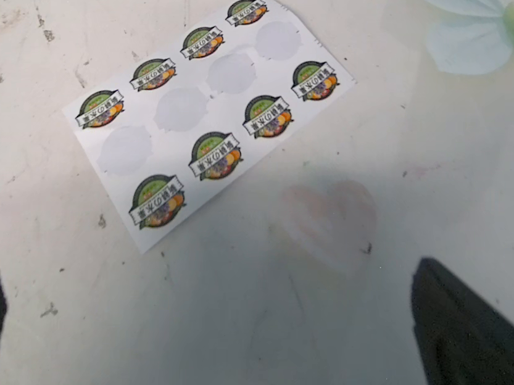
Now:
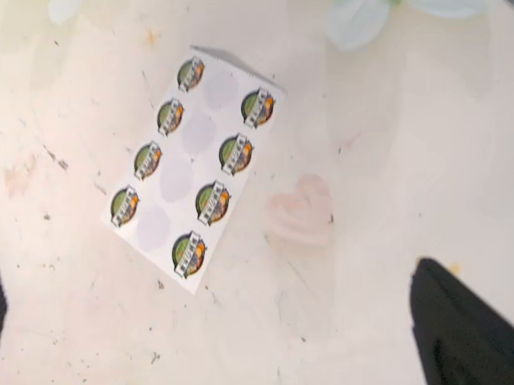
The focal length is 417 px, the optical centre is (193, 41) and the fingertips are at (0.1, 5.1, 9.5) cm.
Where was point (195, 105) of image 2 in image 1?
[239, 43]
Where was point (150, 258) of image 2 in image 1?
[105, 183]
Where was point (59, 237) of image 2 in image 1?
[1, 107]
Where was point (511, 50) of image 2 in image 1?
out of view
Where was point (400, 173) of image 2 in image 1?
[478, 235]
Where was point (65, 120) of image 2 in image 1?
out of view
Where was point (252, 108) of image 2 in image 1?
[307, 78]
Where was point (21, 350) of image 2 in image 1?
out of view
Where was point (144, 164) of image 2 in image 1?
[147, 76]
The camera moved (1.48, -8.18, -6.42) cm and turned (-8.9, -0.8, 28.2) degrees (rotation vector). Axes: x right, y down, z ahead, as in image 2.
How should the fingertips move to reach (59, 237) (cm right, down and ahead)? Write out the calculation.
In image 1: (1, 107)
Lens distortion: small, but non-square pixels can throw off triangulation
Depth ≈ 27.6 cm
Right of the camera ≈ -8.9 cm
Down from the camera ≈ 12.1 cm
Offset = (right, down, depth) - fingertips = (-8.9, 12.1, 27.6) - (0.1, 5.1, 9.5) = (-9.0, 7.0, 18.1) cm
Between the fingers? no
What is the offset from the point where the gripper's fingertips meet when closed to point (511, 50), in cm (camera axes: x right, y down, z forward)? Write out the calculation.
In image 1: out of view, so can't triangulate
Depth ≈ 23.1 cm
Right of the camera = (x - centre x) · depth / focal length = (511 - 193) · 23.1 / 417 = 17.6 cm
Down from the camera = (y - centre y) · depth / focal length = (50 - 41) · 23.1 / 417 = 0.5 cm
Offset = (right, down, depth) - fingertips = (17.6, 0.5, 23.1) - (0.1, 5.1, 9.5) = (17.5, -4.6, 13.6) cm
Between the fingers? no
